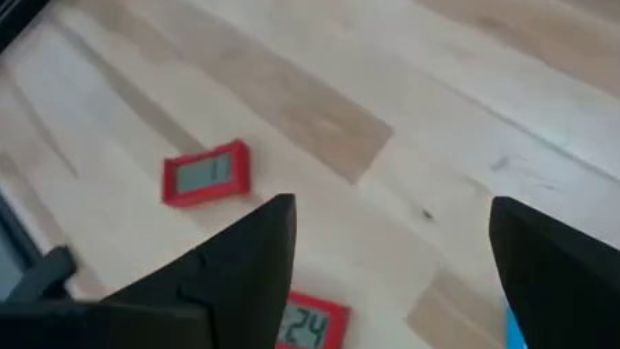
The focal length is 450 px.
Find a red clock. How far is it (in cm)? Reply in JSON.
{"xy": [206, 175], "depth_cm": 31.3}
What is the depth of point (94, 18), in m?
0.436
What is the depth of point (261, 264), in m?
0.077
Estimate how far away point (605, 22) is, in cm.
28.1
